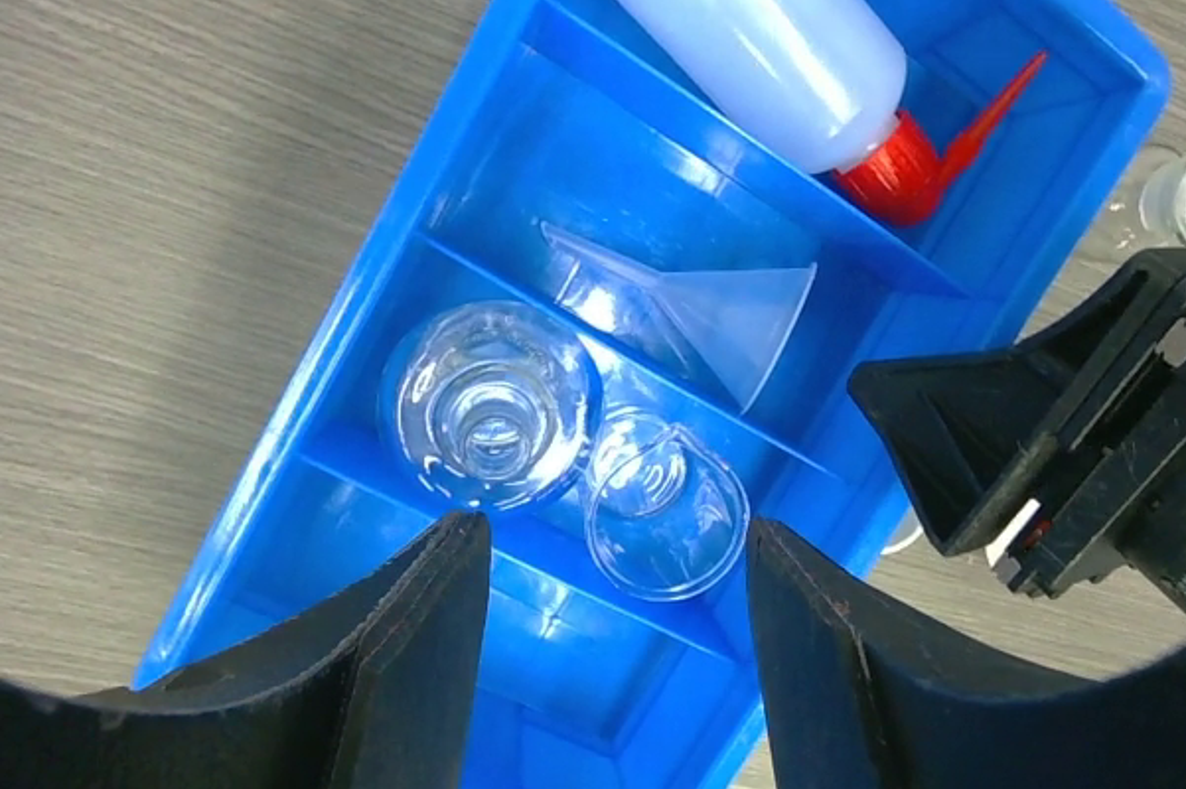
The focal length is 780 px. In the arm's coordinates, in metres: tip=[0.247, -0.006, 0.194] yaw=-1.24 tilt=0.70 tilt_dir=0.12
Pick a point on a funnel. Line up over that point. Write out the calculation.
Funnel: at (713, 326)
Where the gripper would land: (555, 409)
Offset right in the picture: about 0.069 m
Offset up in the picture: about 0.027 m
Picture right, in the arm's axes = (cos(yaw), sin(yaw)) = (cos(-1.24), sin(-1.24)) = (0.325, -0.946)
Picture up, in the arm's axes = (-sin(yaw), cos(yaw)) = (0.946, 0.325)
Move = offset right * picture right + offset up * picture up = 0.069 * (0.325, -0.946) + 0.027 * (0.946, 0.325) = (0.048, -0.056) m
Goal = tip + move = (0.247, -0.006) + (0.048, -0.056) = (0.295, -0.062) m
Distance to move = sqrt(0.048^2 + (-0.056)^2) = 0.074 m
Already lined up (within 0.02 m)? 0.074 >= 0.02, so no
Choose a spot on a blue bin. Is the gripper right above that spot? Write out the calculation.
Blue bin: at (616, 711)
Where the gripper would land: (555, 409)
Offset right in the picture: about 0.030 m
Offset up in the picture: about -0.151 m
Picture right, in the arm's axes = (cos(yaw), sin(yaw)) = (cos(-1.24), sin(-1.24)) = (0.325, -0.946)
Picture up, in the arm's axes = (-sin(yaw), cos(yaw)) = (0.946, 0.325)
Move = offset right * picture right + offset up * picture up = 0.030 * (0.325, -0.946) + (-0.151) * (0.946, 0.325) = (-0.133, -0.077) m
Goal = tip + move = (0.247, -0.006) + (-0.133, -0.077) = (0.114, -0.083) m
Distance to move = sqrt((-0.133)^2 + (-0.077)^2) = 0.154 m
Lined up (within 0.02 m)? 0.154 >= 0.02, so no
